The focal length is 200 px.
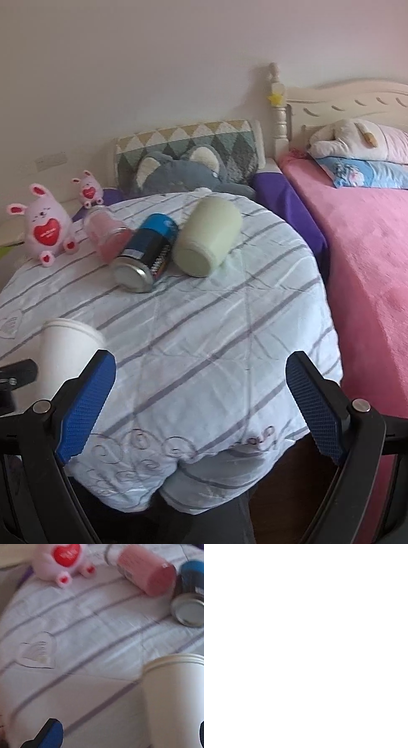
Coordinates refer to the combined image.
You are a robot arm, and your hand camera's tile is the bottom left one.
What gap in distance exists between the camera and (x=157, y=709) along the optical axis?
164mm

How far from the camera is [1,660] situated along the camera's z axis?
267 mm

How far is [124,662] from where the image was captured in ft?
0.80

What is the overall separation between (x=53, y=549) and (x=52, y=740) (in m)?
0.33

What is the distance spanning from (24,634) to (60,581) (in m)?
0.12

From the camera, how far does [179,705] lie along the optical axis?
151mm

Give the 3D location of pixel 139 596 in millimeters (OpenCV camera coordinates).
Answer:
(62, -85, 326)

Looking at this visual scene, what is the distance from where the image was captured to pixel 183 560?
0.41 metres

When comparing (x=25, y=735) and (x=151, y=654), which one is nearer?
(x=25, y=735)

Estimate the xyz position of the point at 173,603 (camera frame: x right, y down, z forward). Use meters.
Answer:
(0.098, -0.063, 0.261)

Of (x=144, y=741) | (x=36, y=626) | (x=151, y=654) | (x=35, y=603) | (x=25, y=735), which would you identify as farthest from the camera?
(x=35, y=603)

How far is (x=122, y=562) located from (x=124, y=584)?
42 millimetres

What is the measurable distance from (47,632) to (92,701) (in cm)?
13.0

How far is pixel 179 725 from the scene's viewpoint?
0.478 feet

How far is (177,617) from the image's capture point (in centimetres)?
27.2

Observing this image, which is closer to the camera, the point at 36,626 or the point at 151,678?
the point at 151,678

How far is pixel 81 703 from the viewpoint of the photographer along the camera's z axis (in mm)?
214
